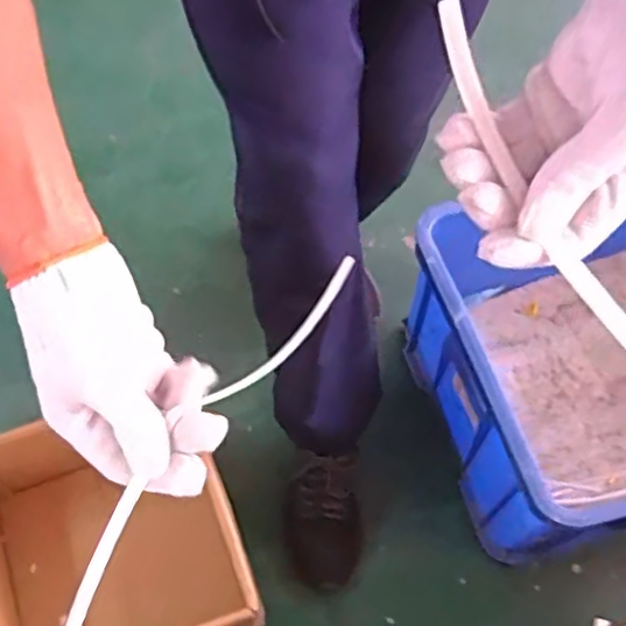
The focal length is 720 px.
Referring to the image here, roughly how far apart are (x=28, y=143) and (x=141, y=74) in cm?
106.4

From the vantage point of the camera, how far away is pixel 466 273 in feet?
3.642

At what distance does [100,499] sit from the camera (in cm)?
94.6

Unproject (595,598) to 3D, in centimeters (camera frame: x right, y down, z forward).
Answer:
(36.6, 37.5, 92.2)

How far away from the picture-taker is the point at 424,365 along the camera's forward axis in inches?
40.77

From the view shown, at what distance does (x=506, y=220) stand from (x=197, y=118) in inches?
40.74

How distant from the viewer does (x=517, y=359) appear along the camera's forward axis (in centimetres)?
109.3

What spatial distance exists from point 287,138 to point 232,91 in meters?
0.059

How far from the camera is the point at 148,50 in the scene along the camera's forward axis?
1414 mm

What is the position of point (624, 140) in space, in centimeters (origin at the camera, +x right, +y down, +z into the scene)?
(14.1, -7.5, 36.6)

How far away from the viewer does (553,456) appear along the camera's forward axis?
3.308 feet

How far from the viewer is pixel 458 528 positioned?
970mm

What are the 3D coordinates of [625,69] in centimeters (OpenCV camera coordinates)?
(13.9, -10.5, 36.5)

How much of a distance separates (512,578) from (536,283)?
446 mm

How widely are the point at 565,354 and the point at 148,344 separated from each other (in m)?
0.789

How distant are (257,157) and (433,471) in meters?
0.565

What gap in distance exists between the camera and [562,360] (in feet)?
3.538

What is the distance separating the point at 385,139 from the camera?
2.310 feet
